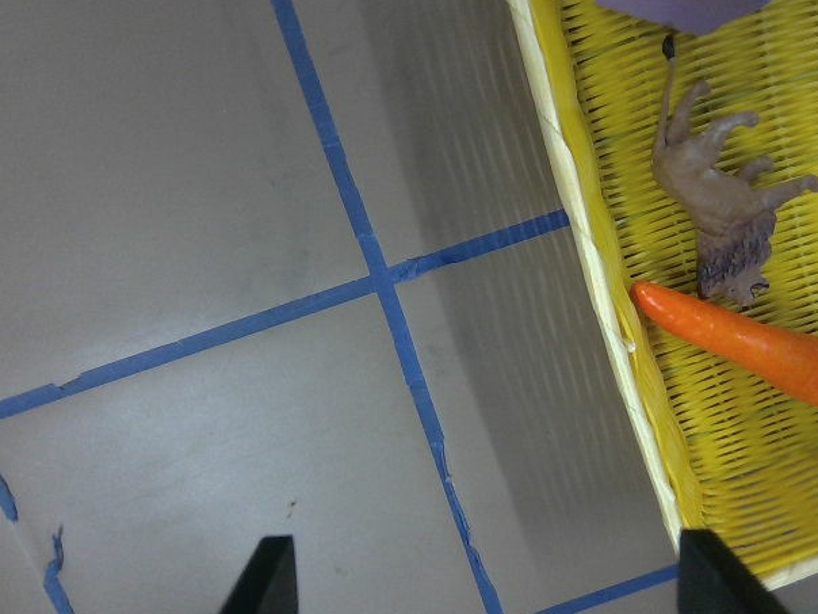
(1) In which lateral direction, left or right, does the wicker basket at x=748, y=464 sit relative to the gripper?
Solution: right
(2) How far is the wicker basket beyond where the jaws currently end, along the gripper axis (cm)?
Solution: 20.7 cm
